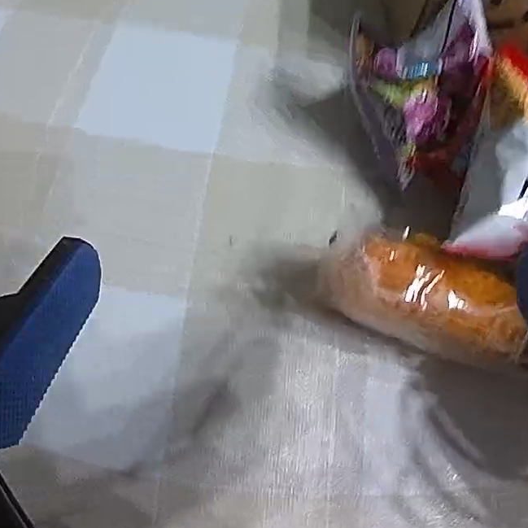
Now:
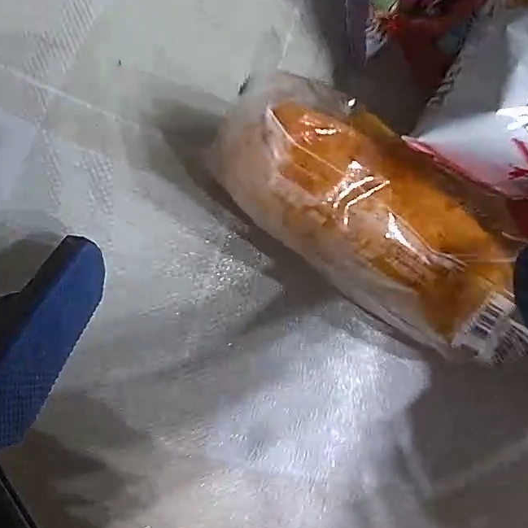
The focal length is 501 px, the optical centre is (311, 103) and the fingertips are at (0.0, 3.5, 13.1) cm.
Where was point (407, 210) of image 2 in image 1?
[458, 286]
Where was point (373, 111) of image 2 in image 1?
[420, 230]
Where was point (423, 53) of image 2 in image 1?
[442, 175]
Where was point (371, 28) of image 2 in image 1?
[401, 171]
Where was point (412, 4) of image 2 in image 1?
[425, 142]
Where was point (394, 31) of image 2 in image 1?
[418, 165]
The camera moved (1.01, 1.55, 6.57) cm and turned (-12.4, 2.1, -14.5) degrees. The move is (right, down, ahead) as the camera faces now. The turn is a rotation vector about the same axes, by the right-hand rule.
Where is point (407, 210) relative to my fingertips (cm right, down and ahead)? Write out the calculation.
In image 1: (458, 286)
Lens distortion: too large to triangulate
Estimated depth ≈ 12.6 cm
Right of the camera = (x - centre x) · depth / focal length = (407 - 311) · 12.6 / 501 = 2.4 cm
Down from the camera = (y - centre y) · depth / focal length = (210 - 103) · 12.6 / 501 = 2.7 cm
Offset = (right, down, depth) - fingertips = (2.4, 2.7, 12.6) - (0.0, 3.5, 13.1) = (2.4, -0.8, -0.5) cm
Between the fingers? maybe
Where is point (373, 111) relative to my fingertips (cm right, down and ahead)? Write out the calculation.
In image 1: (420, 230)
Lens distortion: too large to triangulate
Estimated depth ≈ 18.0 cm
Right of the camera = (x - centre x) · depth / focal length = (373 - 311) · 18.0 / 501 = 2.2 cm
Down from the camera = (y - centre y) · depth / focal length = (111 - 103) · 18.0 / 501 = 0.3 cm
Offset = (right, down, depth) - fingertips = (2.2, 0.3, 18.0) - (0.0, 3.5, 13.1) = (2.2, -3.2, 4.9) cm
Between the fingers? no
